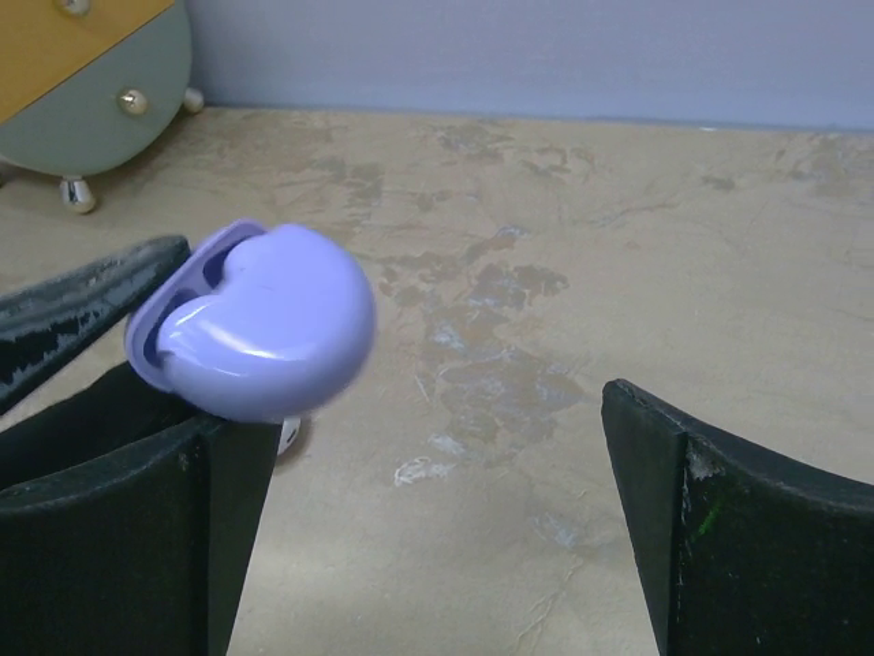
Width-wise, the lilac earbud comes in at 2 inches.
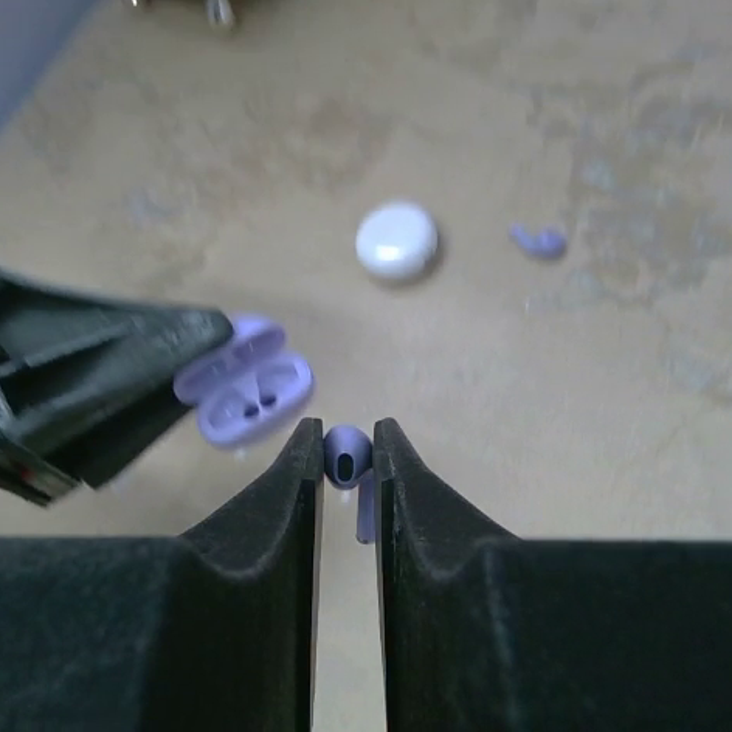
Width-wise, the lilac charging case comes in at 2 inches.
